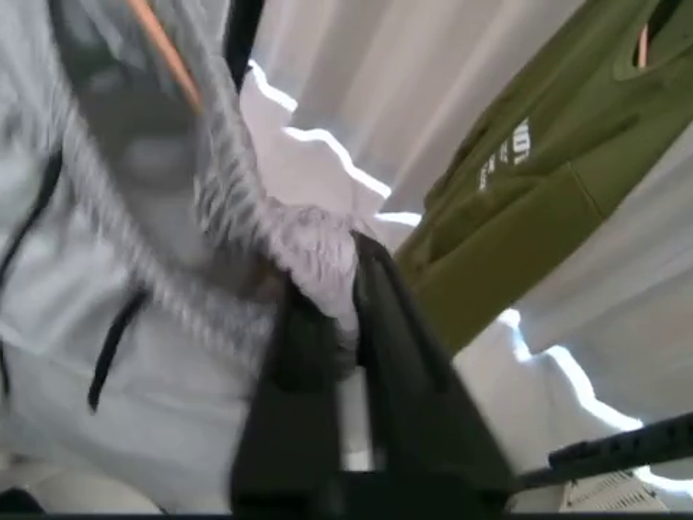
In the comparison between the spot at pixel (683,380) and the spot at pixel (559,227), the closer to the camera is the spot at pixel (559,227).
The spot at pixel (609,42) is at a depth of 0.39 m.
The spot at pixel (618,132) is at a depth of 0.36 m.
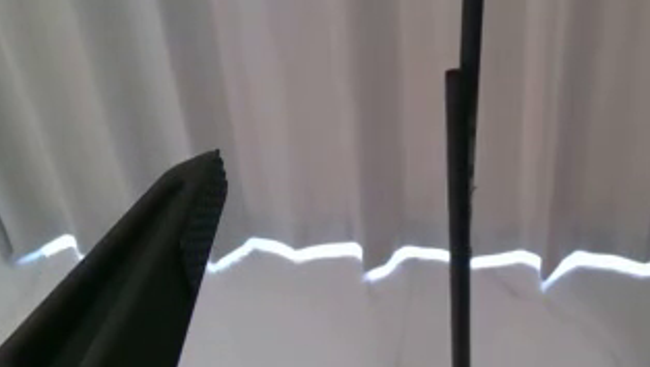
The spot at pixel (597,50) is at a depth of 1.30 m.
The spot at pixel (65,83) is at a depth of 1.54 m.
